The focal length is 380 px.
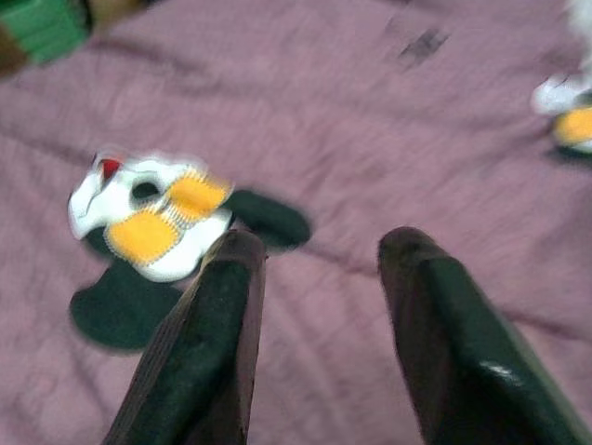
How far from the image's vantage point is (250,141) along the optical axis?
0.871 ft

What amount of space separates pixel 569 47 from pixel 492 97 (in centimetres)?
15.3

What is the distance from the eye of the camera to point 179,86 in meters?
0.314

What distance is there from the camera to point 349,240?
0.209 meters

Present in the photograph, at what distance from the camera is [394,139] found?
0.903 ft

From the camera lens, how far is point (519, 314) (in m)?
0.182

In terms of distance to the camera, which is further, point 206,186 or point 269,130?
point 269,130

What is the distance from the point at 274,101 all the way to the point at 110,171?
0.136 meters

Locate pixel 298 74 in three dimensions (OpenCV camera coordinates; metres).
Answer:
(0.002, -0.133, 0.338)

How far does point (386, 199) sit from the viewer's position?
0.234 meters

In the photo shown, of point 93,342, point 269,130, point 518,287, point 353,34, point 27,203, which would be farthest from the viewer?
point 353,34

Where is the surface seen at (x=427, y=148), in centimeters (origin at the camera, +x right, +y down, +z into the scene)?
(9.4, -5.3, 27.0)

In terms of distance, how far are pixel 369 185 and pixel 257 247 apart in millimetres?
165

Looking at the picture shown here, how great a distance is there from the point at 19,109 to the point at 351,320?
290mm

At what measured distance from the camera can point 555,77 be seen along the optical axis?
32.6cm

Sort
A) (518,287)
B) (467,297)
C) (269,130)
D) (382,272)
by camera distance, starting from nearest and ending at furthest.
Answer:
1. (467,297)
2. (382,272)
3. (518,287)
4. (269,130)

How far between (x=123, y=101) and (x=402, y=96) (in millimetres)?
226

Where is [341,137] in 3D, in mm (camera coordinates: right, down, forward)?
(33, -62, 275)

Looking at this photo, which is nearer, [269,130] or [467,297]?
[467,297]

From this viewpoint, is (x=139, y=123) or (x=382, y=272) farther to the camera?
(x=139, y=123)

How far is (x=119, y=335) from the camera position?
6.51 inches

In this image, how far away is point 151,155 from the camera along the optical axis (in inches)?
9.83

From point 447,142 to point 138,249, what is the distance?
8.65 inches
